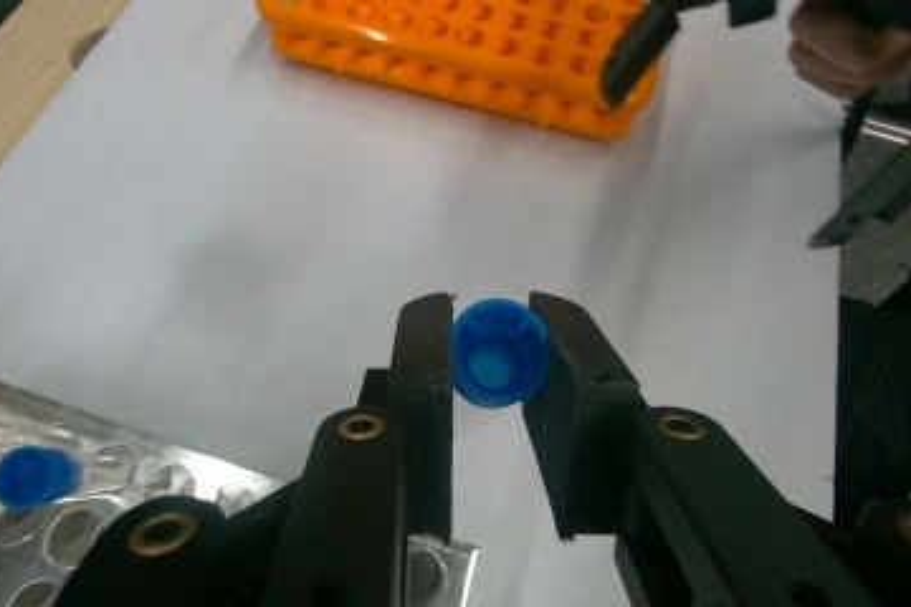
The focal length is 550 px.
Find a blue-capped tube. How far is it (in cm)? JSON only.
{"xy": [502, 350], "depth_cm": 9.8}
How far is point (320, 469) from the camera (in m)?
0.065
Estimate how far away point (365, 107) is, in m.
0.359
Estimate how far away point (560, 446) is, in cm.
8.4
